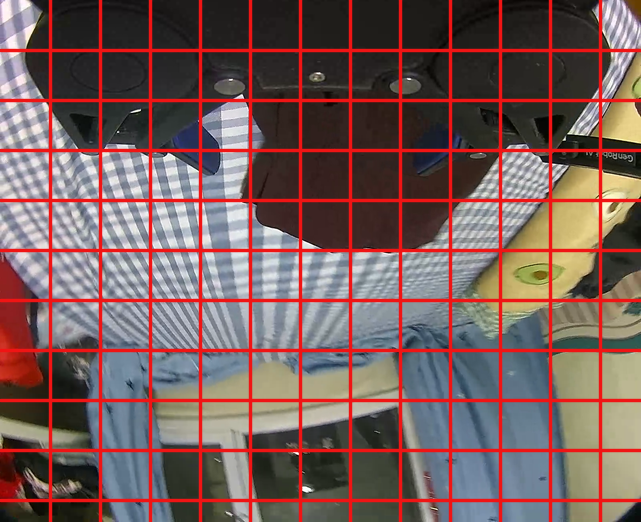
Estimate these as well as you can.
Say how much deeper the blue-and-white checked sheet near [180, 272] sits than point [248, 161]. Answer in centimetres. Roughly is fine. 17
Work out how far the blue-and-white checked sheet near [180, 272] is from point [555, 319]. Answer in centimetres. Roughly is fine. 172
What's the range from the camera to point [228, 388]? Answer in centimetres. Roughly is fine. 115
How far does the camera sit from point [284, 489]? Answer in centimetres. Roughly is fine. 103
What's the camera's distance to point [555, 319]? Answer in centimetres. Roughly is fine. 119
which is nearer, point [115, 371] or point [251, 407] point [115, 371]
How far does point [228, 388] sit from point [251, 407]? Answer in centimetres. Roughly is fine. 13
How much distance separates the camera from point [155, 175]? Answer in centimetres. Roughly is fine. 35
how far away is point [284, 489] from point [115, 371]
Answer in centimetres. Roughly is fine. 90
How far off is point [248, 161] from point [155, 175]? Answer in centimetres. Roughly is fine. 13
